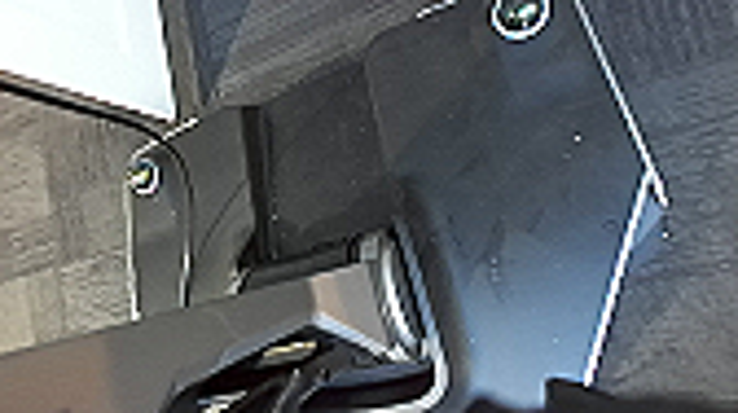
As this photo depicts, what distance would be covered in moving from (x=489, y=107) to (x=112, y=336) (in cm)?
38.5

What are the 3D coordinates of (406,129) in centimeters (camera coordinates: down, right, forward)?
(-9.2, 5.5, 44.0)

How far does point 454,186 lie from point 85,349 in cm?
34.8

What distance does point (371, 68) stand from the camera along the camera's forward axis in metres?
0.471

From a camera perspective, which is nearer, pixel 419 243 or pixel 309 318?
pixel 309 318

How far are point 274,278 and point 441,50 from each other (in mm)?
313

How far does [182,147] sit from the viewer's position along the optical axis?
56.9cm

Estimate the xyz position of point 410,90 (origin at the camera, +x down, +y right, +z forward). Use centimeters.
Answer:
(-13.9, 6.1, 44.5)

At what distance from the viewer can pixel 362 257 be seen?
1.145 ft

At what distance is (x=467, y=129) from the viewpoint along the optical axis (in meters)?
0.412

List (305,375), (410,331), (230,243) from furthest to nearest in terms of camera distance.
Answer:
1. (230,243)
2. (410,331)
3. (305,375)

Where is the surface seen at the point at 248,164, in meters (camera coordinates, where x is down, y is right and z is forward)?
(-0.062, -0.150, 0.521)

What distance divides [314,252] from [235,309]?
0.192 meters

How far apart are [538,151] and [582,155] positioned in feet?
0.128

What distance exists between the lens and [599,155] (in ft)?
1.184

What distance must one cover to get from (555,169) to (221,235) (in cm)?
40.9

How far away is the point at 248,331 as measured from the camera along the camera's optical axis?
20.2 centimetres

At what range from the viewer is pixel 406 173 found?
431mm

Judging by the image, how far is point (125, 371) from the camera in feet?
0.457

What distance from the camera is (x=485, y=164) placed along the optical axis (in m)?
0.400

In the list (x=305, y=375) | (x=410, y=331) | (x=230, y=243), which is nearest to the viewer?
(x=305, y=375)

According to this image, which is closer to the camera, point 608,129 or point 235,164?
point 608,129

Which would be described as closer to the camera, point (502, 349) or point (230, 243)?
point (502, 349)
